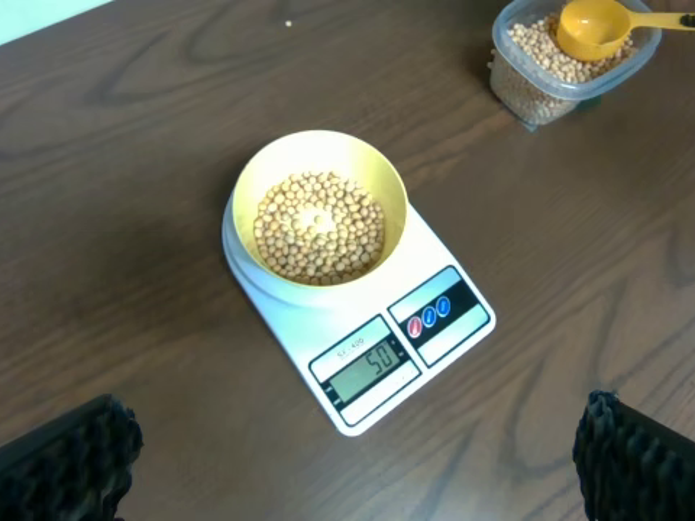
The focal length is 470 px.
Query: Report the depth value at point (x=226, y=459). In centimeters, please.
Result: About 33.1 centimeters
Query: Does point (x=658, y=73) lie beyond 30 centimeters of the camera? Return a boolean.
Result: True
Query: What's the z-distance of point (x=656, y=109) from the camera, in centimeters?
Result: About 49.6 centimeters
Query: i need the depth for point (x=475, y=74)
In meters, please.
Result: About 0.490 meters
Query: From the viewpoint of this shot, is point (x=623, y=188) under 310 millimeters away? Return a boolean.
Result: False
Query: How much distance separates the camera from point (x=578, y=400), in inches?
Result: About 14.5 inches
